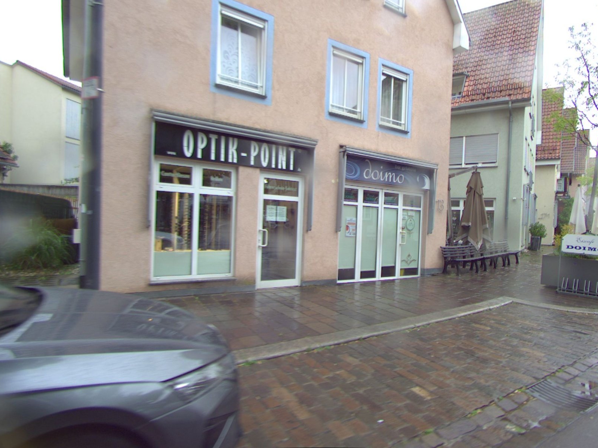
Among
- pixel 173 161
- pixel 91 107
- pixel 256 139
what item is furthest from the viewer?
pixel 256 139

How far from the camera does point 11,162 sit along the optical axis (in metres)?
23.9

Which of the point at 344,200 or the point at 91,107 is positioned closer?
the point at 91,107

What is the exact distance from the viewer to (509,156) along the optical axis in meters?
15.5

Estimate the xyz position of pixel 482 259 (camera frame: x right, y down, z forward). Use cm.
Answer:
(686, 127, 1331)

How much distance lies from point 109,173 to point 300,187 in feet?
11.6

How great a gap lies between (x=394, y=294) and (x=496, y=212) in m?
9.20

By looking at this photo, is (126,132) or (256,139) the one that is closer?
(126,132)

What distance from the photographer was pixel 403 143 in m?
9.34

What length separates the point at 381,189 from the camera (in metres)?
9.09

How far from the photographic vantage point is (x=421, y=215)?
9831mm

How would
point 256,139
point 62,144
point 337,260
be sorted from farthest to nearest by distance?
1. point 62,144
2. point 337,260
3. point 256,139

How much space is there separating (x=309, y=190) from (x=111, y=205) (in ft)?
12.0

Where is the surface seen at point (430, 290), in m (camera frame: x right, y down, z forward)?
(3.63, 1.76, 9.87)

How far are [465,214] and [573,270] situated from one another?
3812 millimetres

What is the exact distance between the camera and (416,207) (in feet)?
32.5

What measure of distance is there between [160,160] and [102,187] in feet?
3.23

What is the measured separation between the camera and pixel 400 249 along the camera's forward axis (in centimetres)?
959

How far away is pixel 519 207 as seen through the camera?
51.6 feet

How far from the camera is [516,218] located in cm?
1533

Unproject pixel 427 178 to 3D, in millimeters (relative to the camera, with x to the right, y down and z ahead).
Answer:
(3473, -1178, 9747)

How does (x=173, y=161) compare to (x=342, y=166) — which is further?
(x=342, y=166)

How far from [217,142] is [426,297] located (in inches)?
266
